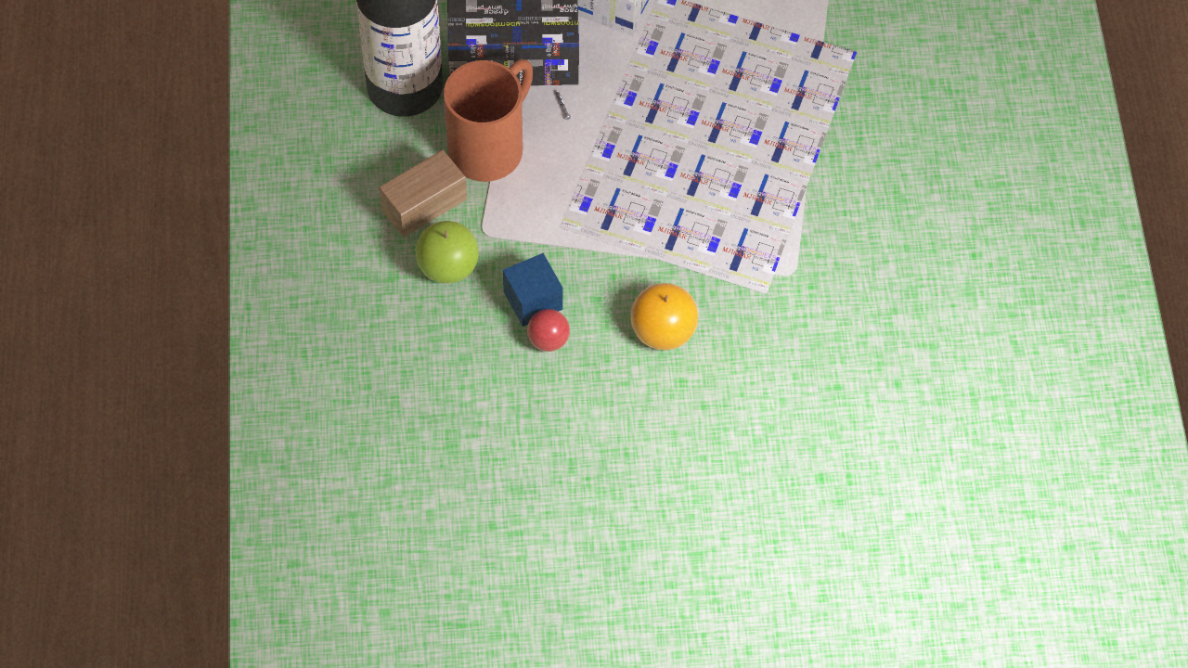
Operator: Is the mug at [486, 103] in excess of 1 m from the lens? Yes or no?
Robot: Yes
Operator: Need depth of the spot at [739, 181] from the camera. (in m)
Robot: 2.35 m
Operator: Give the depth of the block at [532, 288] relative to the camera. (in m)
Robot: 2.25 m
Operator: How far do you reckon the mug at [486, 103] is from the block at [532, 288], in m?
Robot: 0.22 m
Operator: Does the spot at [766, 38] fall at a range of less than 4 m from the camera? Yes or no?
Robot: Yes
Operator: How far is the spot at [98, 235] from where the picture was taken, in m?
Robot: 3.11 m
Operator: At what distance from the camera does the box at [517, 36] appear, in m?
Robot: 2.34 m
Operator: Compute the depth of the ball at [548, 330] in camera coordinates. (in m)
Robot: 2.23 m
